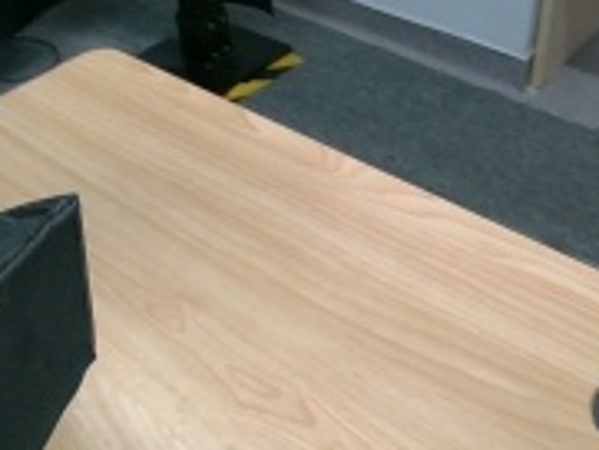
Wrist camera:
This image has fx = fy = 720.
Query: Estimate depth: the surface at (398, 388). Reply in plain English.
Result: From the viewpoint of this photo, the surface at (398, 388) is 0.392 m away.
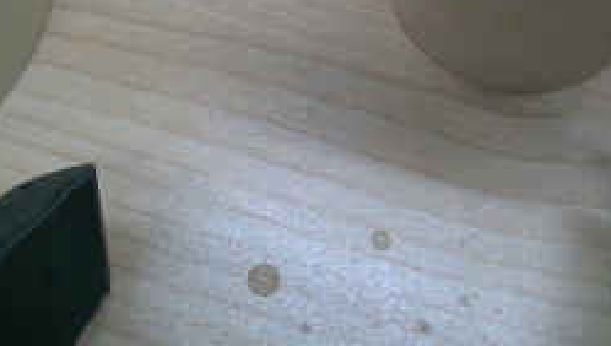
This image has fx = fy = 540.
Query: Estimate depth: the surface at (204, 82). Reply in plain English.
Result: From the viewpoint of this photo, the surface at (204, 82) is 0.116 m away.
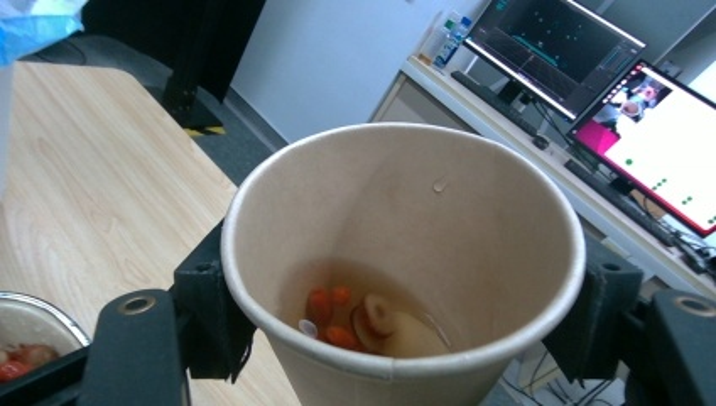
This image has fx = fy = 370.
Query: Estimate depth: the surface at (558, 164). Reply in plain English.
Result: From the viewpoint of this photo, the surface at (558, 164) is 1.293 m away.
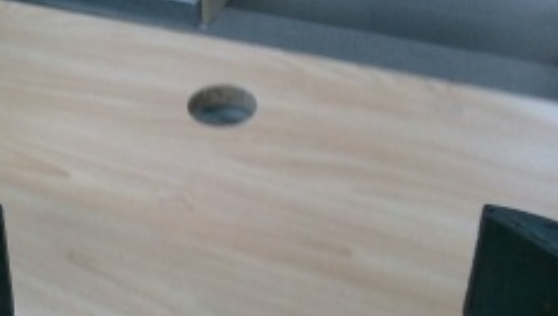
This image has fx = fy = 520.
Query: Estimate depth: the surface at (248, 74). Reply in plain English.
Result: From the viewpoint of this photo, the surface at (248, 74) is 0.405 m away.
